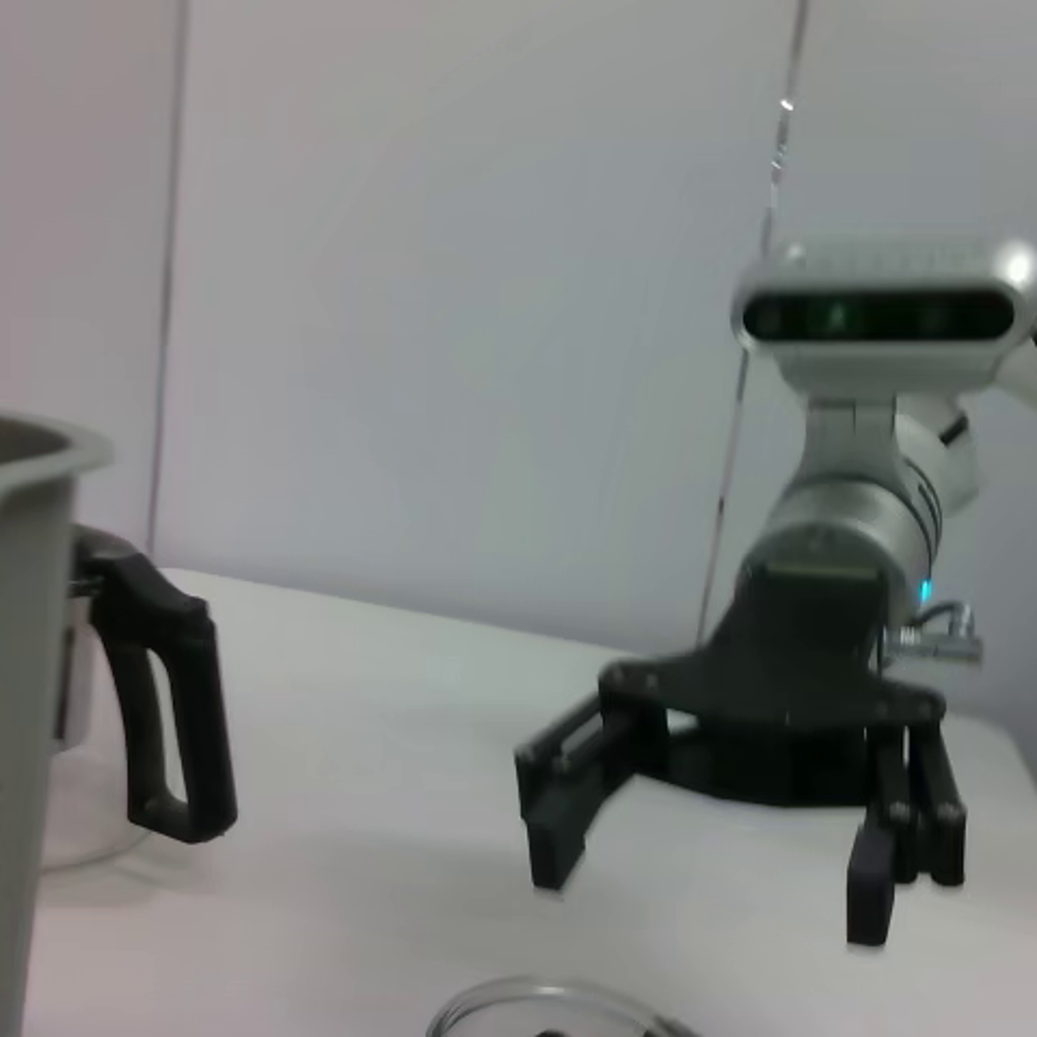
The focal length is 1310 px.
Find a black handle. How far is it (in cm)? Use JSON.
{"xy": [139, 614], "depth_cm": 47.5}
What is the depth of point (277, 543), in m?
0.93
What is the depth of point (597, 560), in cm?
89.1
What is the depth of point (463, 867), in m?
0.55
